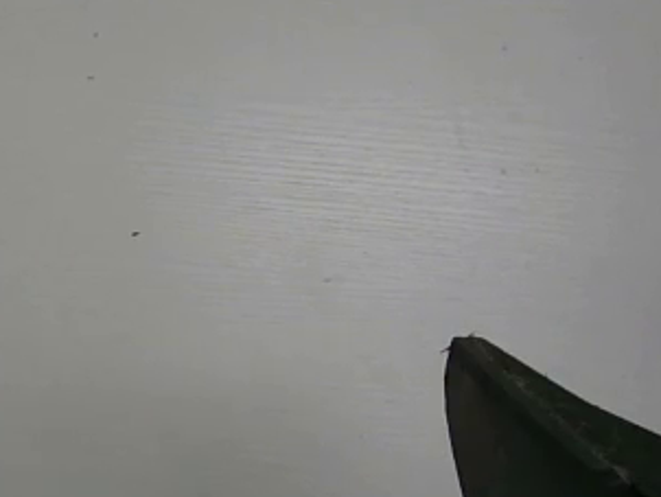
<question>Tell me how far it is between pixel column 392, row 257 and pixel column 55, row 331.
[A] 8 inches [B] 5 inches [C] 3 inches</question>
<answer>[A]</answer>
<question>depth from camera for pixel column 204, row 417
[A] 39 inches [B] 18 inches</question>
<answer>[B]</answer>
<question>Length of the straight line joining pixel column 204, row 417 and pixel column 33, row 163?
[A] 7 inches [B] 13 inches</question>
<answer>[A]</answer>
